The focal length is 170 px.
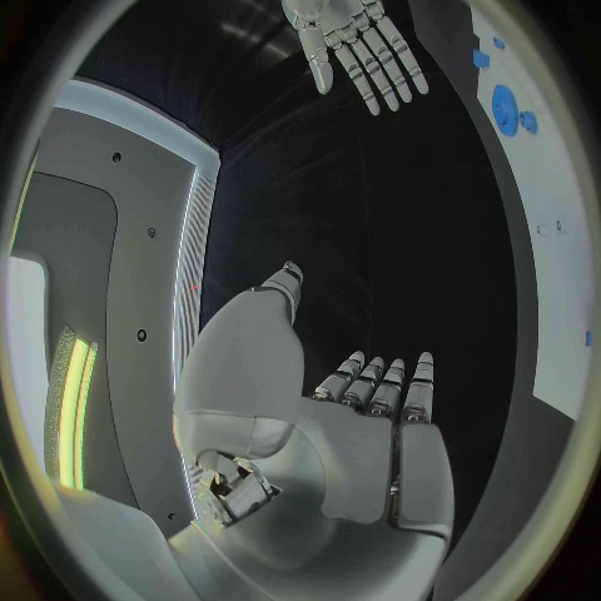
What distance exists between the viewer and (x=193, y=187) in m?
1.22

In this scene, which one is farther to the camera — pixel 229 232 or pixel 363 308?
pixel 229 232

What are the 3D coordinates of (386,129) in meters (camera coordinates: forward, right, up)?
(0.600, 0.395, 0.657)

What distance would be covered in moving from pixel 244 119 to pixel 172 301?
1441mm

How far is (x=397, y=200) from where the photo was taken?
56.4 centimetres

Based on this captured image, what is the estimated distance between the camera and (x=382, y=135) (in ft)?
1.99

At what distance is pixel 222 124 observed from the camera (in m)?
1.20

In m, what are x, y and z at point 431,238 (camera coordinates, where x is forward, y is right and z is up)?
(0.491, 0.455, 0.177)

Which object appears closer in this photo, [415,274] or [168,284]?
[415,274]

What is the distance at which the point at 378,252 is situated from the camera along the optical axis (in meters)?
0.59

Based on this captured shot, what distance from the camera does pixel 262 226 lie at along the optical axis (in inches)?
35.93

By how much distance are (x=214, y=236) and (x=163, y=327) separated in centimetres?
70.8

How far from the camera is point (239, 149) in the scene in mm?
1194

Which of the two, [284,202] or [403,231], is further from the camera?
[284,202]

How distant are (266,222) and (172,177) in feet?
3.72

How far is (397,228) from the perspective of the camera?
55.7 centimetres

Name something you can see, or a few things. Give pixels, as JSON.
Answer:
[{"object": "gear", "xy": [506, 108]}]

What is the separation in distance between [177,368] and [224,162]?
152.5 centimetres
